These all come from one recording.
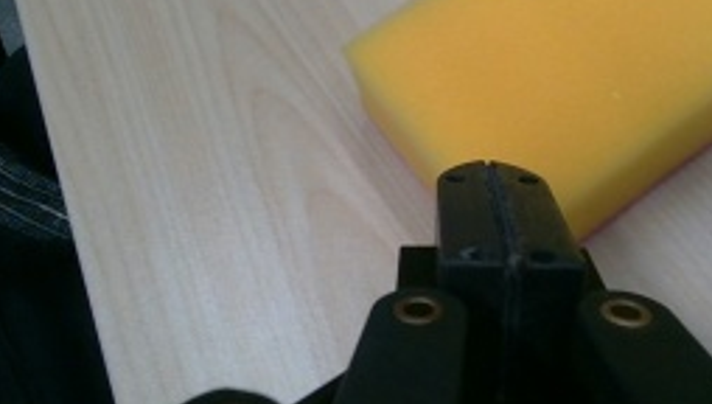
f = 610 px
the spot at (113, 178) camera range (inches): 8
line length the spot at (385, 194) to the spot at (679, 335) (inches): 4
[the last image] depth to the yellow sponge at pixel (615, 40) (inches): 5
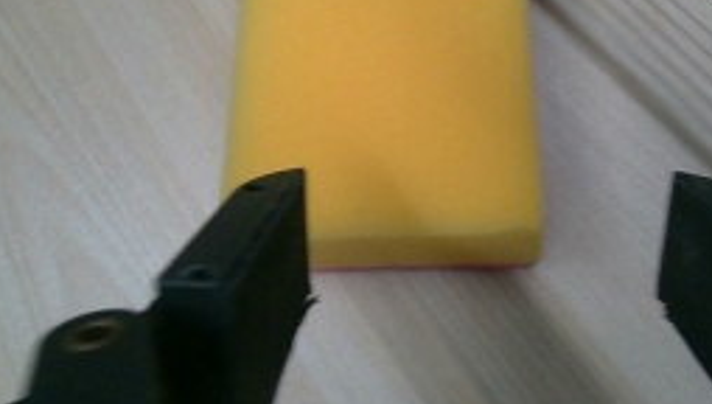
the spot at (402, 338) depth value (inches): 6
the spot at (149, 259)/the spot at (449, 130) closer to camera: spot at (449, 130)
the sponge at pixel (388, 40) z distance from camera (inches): 5
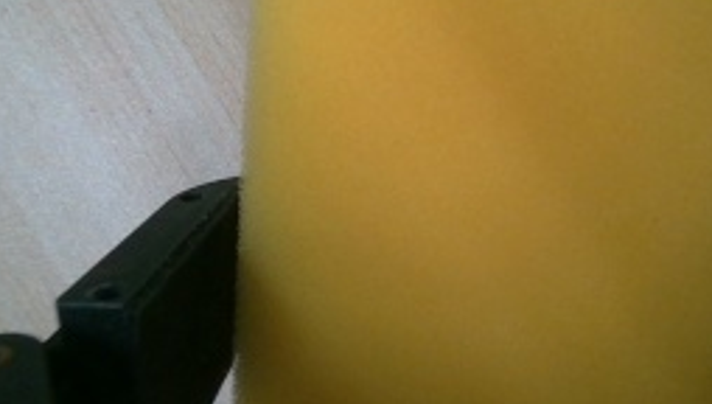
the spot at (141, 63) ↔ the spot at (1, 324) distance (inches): 2
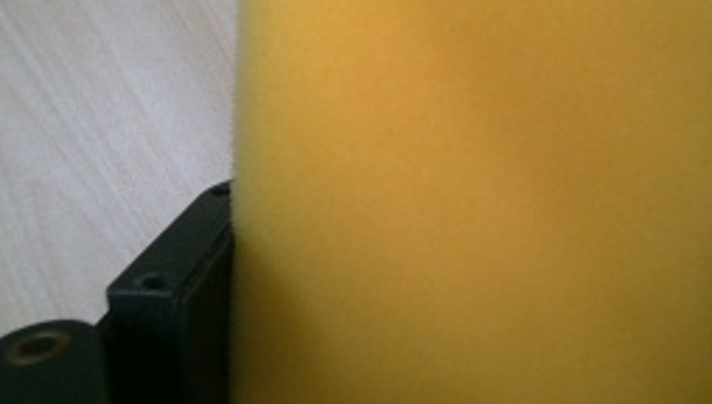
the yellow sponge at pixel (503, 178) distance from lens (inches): 3
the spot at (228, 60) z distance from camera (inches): 7
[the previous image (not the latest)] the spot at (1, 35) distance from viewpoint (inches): 5
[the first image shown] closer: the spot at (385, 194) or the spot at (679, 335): spot at (679, 335)
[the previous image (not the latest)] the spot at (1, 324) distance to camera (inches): 5
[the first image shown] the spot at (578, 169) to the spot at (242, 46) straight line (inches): 5
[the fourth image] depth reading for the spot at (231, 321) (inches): 3
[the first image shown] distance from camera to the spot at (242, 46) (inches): 8
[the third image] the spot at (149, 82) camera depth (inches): 5
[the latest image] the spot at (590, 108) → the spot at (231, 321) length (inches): 2
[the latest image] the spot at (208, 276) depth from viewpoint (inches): 3
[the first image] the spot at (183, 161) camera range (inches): 8
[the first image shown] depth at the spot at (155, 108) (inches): 8
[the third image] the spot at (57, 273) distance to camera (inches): 5
